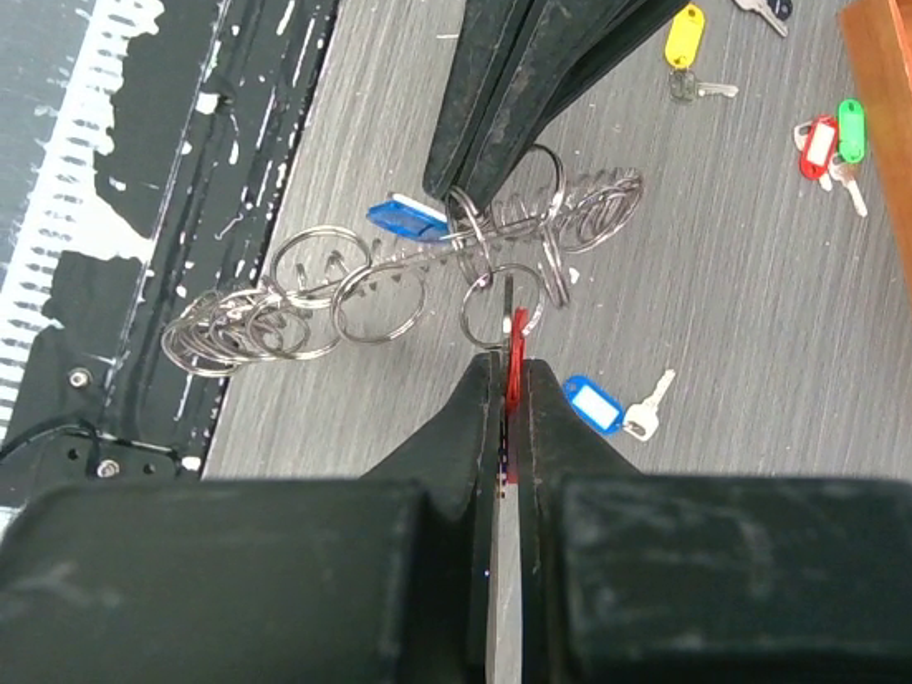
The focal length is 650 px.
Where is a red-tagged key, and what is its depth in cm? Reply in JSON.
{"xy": [818, 153], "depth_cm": 47.7}
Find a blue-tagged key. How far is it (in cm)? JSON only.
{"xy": [601, 411], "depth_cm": 43.5}
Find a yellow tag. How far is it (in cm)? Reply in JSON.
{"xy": [686, 42], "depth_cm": 45.7}
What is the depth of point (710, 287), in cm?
46.0
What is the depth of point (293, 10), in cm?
40.4
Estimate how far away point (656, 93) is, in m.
0.455
